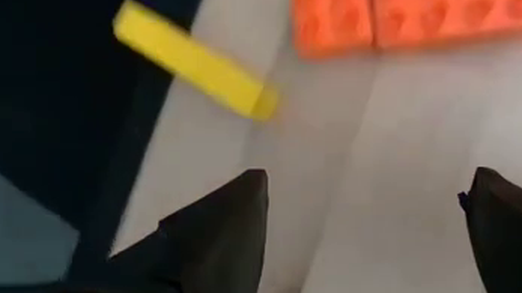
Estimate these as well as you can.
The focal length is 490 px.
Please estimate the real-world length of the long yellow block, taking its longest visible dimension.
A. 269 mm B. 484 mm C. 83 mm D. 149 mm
C
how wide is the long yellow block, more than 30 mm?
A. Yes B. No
B
